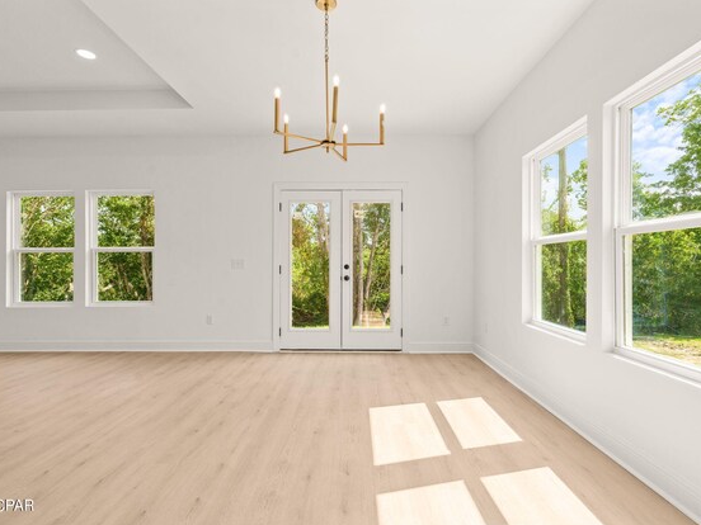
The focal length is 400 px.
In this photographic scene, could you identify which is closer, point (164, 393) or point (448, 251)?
point (164, 393)

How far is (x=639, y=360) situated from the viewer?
2.24 m

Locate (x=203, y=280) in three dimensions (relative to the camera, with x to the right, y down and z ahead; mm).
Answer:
(-1891, 236, 5200)

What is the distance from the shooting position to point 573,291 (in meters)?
3.01

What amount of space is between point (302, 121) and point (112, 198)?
284 centimetres

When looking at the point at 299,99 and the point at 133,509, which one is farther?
the point at 299,99

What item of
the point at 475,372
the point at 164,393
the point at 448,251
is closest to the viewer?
the point at 164,393

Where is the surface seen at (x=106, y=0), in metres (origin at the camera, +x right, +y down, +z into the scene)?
(-1.54, -1.66, 2.53)

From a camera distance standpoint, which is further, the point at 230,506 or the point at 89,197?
the point at 89,197

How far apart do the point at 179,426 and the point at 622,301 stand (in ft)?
9.71

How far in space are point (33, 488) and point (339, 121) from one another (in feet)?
13.5

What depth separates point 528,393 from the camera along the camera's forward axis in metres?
3.43

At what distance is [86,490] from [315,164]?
406 centimetres

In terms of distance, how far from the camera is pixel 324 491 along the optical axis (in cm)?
196

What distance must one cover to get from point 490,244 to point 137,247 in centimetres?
443

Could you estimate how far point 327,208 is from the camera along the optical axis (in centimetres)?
520

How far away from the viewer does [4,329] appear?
5256 millimetres

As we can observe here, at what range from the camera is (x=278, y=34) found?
290 cm

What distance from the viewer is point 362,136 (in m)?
5.16

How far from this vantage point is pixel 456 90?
384 cm

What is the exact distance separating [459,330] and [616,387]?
2.82 meters

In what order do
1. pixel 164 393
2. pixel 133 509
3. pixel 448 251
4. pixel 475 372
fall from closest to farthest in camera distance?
pixel 133 509 < pixel 164 393 < pixel 475 372 < pixel 448 251

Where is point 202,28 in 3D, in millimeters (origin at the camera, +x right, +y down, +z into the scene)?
(-1046, -1659, 2837)
